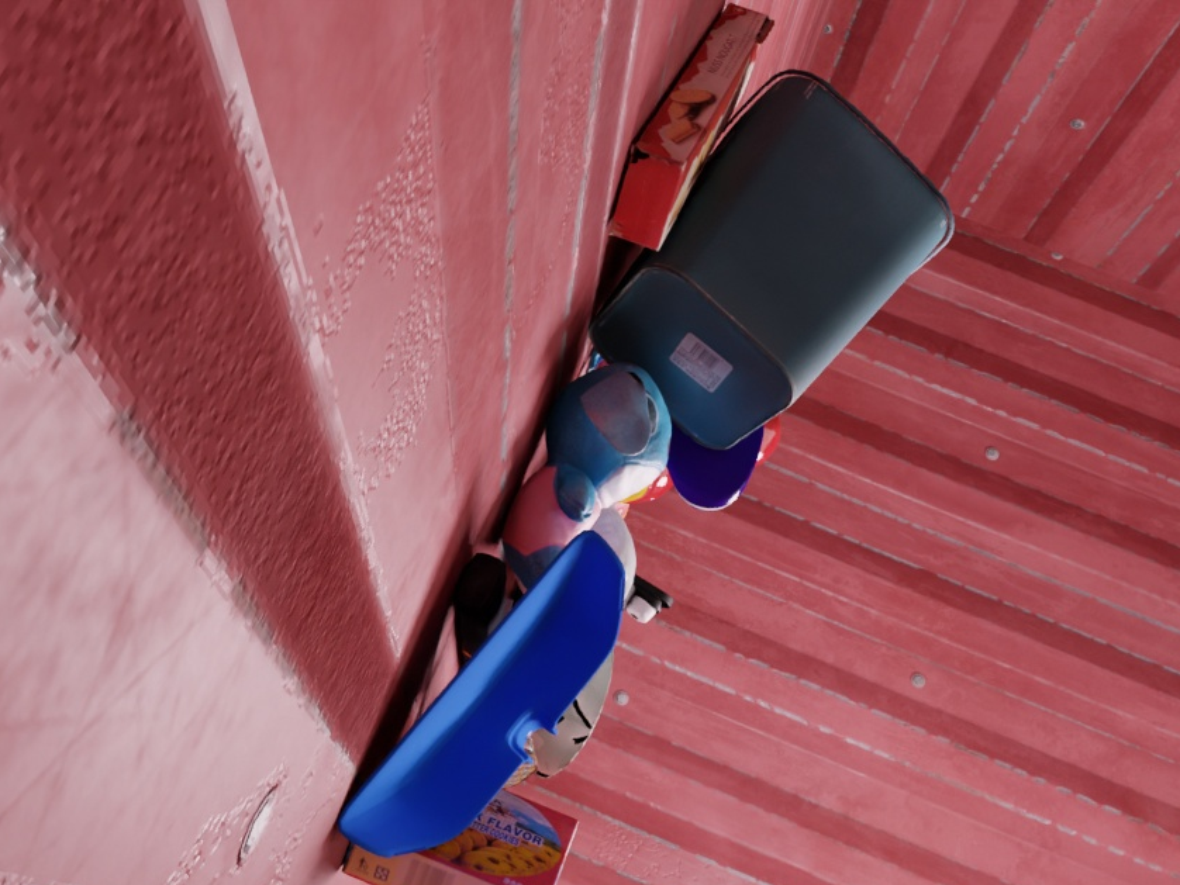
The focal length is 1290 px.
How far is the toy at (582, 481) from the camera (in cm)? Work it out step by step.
Edge pixels: (501, 539), (663, 397)
Real span ≈ 16.8 cm
Apparent span = √((663 - 501)² + (539 - 397)²) = 215 px
Distance from the camera = focal length × real span / apparent span = 1290 × 16.8 / 215 = 100.8 cm
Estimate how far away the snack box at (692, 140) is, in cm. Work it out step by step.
Edge pixels: (747, 7), (622, 239)
Real span ≈ 19.7 cm
Apparent span = √((747 - 622)² + (239 - 7)²) = 264 px
Distance from the camera = focal length × real span / apparent span = 1290 × 19.7 / 264 = 96.3 cm
